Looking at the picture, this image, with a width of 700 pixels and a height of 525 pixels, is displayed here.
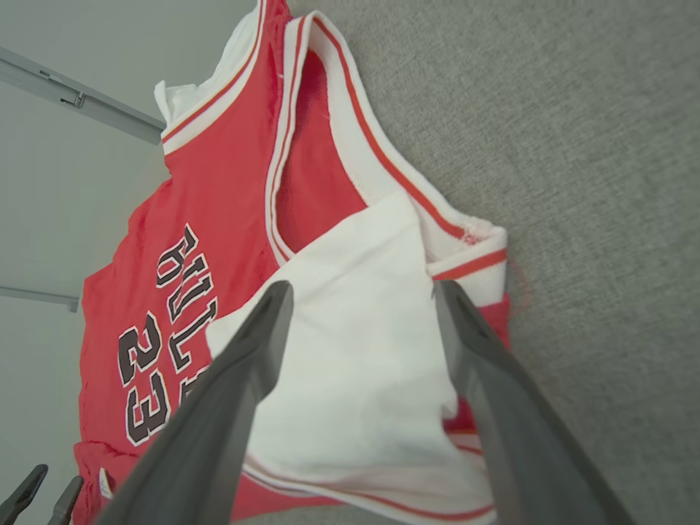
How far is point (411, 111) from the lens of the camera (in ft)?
0.45

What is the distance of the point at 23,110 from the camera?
66.3 cm

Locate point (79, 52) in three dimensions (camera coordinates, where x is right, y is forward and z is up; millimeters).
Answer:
(-464, 596, 360)

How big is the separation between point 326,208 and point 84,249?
1.22 meters

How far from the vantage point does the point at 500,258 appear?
9.9 cm

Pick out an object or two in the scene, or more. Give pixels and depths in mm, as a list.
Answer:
- folded white sleeve (357, 351): 128 mm

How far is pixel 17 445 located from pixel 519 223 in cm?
193.7

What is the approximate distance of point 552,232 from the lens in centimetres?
9.9

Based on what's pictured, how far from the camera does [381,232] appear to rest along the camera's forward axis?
0.13 metres

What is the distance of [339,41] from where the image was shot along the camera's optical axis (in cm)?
16.0

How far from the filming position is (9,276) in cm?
111.6

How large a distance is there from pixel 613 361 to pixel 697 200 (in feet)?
0.14

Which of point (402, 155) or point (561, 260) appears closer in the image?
point (561, 260)

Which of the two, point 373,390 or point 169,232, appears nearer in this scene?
point 373,390

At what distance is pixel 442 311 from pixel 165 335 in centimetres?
21.2

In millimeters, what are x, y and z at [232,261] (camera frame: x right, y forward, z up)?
(-64, 196, 1)

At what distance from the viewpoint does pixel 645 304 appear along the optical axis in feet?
0.28

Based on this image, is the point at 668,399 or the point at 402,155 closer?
the point at 668,399
